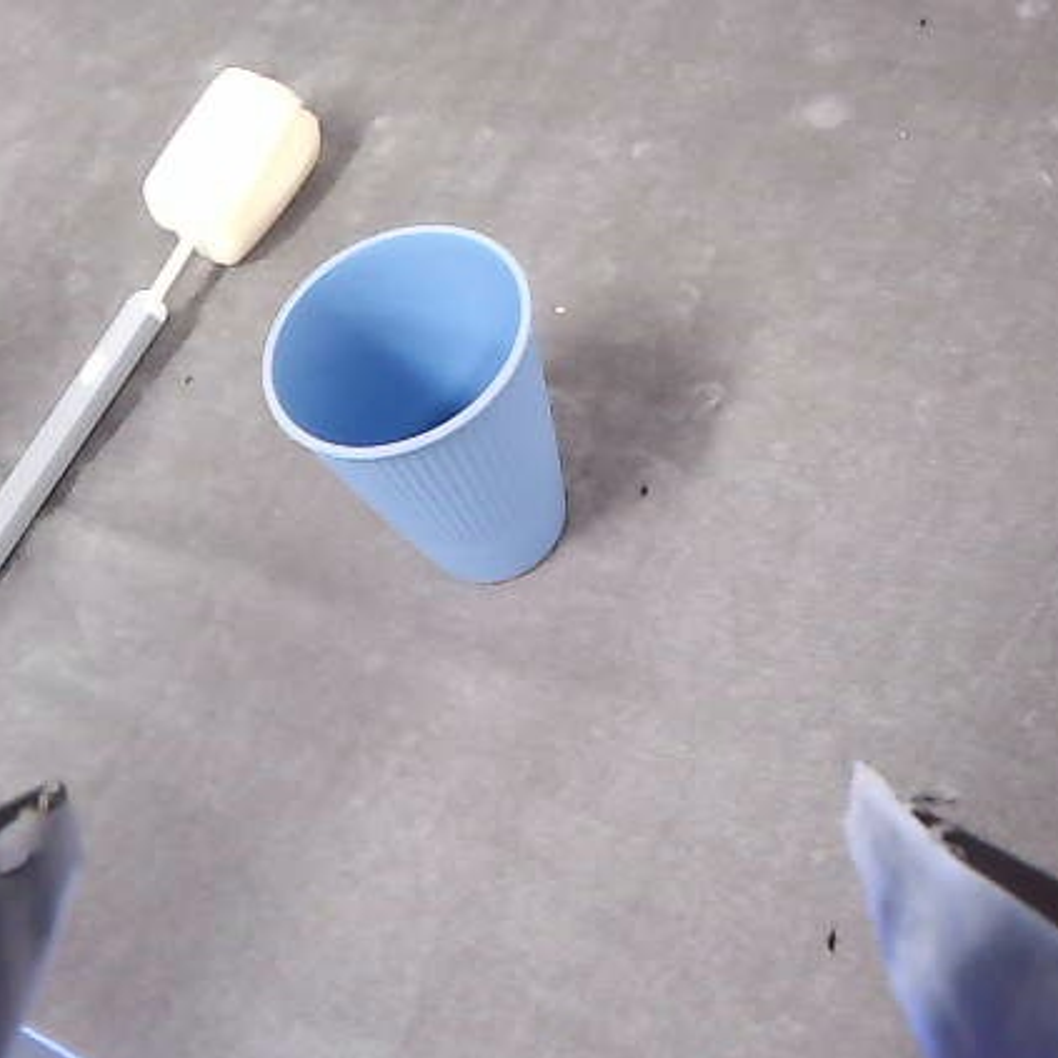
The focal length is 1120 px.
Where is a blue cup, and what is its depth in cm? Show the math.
Position in the image: (401, 373)
Edge pixels: (377, 236), (438, 563)
Span in pixels = sqrt((438 - 377)^2 + (563 - 236)^2) = 333 px
Real span ≈ 10.9 cm
Depth = focal length * real span / span in pixels = 1120 * 10.9 / 333 = 36.7 cm
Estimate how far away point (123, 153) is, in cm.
57.7
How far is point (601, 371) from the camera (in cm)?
43.4
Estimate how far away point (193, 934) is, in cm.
38.2
